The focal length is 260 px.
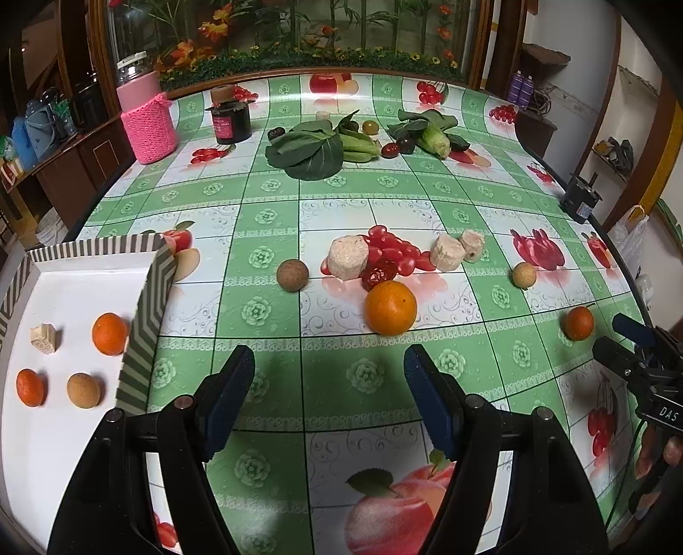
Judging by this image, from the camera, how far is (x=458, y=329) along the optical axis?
170mm

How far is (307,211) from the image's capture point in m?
0.24

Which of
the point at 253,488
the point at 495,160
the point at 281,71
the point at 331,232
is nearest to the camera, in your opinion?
the point at 253,488

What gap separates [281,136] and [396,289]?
23.8 cm

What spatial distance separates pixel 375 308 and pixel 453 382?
76mm

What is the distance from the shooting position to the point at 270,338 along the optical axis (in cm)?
16.4

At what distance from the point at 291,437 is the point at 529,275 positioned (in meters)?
0.22

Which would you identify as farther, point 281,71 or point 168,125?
point 281,71

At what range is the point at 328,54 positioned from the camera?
839 millimetres

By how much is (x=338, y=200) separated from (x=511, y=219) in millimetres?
208

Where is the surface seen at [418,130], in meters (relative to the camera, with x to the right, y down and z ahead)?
(0.125, -0.207, 0.307)

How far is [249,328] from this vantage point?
16.7 cm

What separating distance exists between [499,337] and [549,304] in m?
0.08

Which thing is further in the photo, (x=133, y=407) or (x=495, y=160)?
(x=495, y=160)

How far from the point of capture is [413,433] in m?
0.13

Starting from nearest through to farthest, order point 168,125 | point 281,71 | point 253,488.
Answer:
point 253,488 < point 168,125 < point 281,71

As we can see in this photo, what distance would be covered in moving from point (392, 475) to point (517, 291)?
0.595 feet

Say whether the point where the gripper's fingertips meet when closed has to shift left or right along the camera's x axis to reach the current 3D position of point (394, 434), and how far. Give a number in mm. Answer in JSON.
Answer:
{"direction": "right", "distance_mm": 37}

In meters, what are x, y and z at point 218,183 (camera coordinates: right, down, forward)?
(-0.126, -0.110, 0.267)

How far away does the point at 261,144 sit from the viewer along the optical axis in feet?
1.08

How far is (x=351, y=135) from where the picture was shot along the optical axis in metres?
0.29

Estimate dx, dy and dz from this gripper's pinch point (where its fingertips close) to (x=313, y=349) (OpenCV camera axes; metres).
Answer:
(-0.010, 0.009, 0.030)

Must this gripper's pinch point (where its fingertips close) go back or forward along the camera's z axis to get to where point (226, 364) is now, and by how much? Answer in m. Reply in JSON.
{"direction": "back", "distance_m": 0.036}

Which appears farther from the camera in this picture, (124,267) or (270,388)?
(124,267)

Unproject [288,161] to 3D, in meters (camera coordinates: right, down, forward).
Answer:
(-0.047, -0.137, 0.280)

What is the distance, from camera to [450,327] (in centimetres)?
17.1

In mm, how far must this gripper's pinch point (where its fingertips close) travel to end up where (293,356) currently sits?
37
